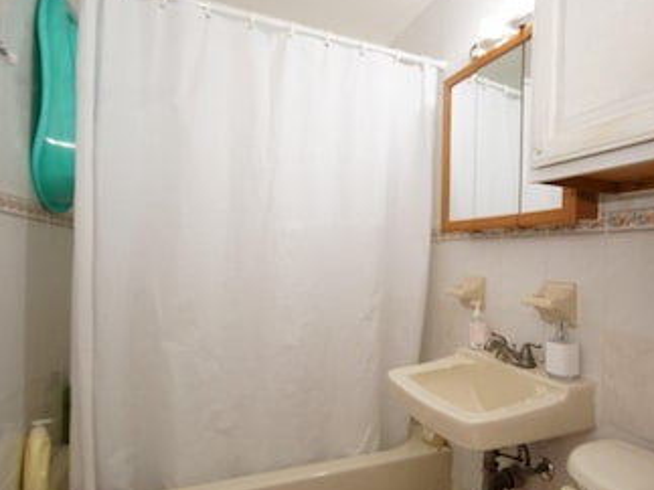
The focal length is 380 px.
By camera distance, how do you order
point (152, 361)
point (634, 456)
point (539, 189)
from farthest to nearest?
point (152, 361)
point (539, 189)
point (634, 456)

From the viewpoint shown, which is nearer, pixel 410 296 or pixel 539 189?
pixel 539 189

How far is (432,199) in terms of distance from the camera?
1554mm

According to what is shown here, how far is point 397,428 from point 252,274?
83 centimetres

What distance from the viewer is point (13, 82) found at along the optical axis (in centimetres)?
119

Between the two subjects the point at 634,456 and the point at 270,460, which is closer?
the point at 634,456

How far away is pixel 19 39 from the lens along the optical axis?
4.03ft

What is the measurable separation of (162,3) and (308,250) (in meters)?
0.88

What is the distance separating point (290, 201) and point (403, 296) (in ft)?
1.88

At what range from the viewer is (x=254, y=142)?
1329 mm

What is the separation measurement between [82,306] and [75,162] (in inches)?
16.5

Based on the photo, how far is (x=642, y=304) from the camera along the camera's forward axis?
763 millimetres

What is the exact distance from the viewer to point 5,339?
3.77 ft

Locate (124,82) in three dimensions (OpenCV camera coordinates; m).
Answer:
(-0.57, -0.48, 1.24)

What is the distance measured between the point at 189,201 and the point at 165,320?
38 cm

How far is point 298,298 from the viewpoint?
1.37 m

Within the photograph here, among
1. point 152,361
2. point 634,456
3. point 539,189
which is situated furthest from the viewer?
point 152,361

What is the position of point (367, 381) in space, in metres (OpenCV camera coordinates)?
(0.18, 0.51, 1.40)

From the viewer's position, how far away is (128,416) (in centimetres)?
126

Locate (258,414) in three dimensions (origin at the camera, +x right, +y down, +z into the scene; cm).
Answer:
(-21, 59, 134)

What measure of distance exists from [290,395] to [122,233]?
748 mm

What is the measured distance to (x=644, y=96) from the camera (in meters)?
0.58

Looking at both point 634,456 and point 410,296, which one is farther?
point 410,296
